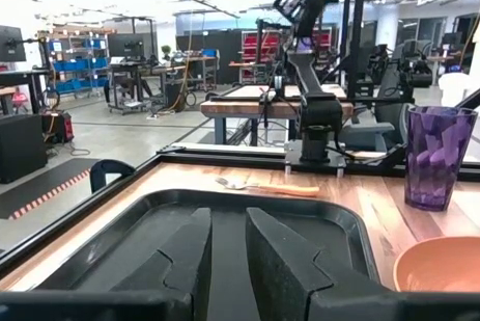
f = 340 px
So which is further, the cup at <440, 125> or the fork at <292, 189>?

The fork

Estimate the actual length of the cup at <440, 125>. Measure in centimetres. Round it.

Approx. 17 centimetres

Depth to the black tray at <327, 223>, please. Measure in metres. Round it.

Approx. 0.51 metres

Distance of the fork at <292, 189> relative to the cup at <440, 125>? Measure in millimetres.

Approx. 255 millimetres

